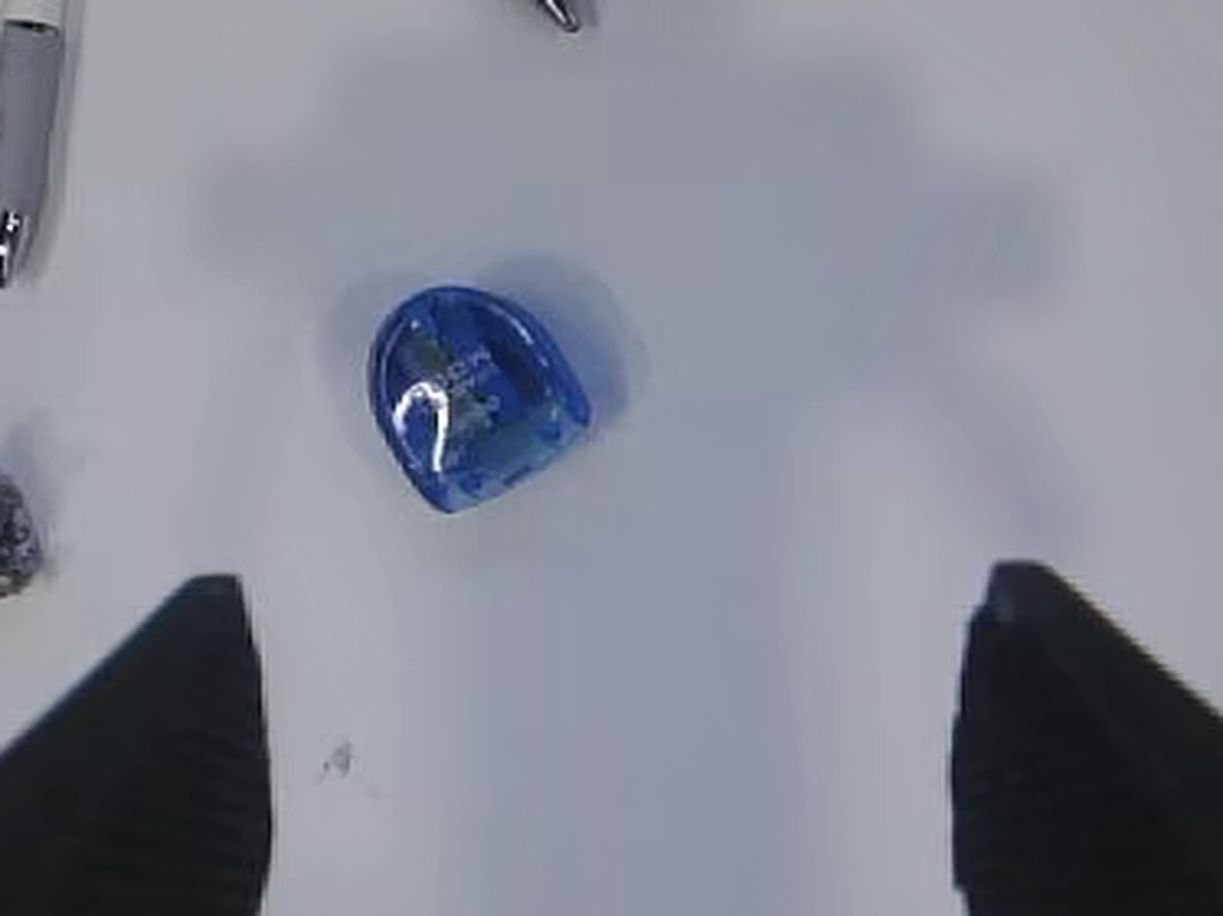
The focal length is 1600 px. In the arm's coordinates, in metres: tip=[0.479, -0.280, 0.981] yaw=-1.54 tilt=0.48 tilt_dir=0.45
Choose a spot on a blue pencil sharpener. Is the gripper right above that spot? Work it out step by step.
Blue pencil sharpener: pixel (472, 390)
Where the gripper would land: (784, 418)
Error right in the picture ≈ -0.058 m
Error up in the picture ≈ 0.006 m
Picture right, in the arm's axes = (cos(yaw), sin(yaw)) = (cos(-1.54), sin(-1.54)) = (0.031, -1.000)
Picture up, in the arm's axes = (-sin(yaw), cos(yaw)) = (1.000, 0.031)
Move = error right * picture right + error up * picture up = -0.058 * (0.031, -1.000) + 0.006 * (1.000, 0.031) = (0.004, 0.058) m
New position = tip + move = (0.479, -0.280) + (0.004, 0.058) = (0.483, -0.222) m
Distance to move = sqrt(0.004^2 + 0.058^2) = 0.058 m
Lined up (within 0.02 m)? 0.058 >= 0.02, so no
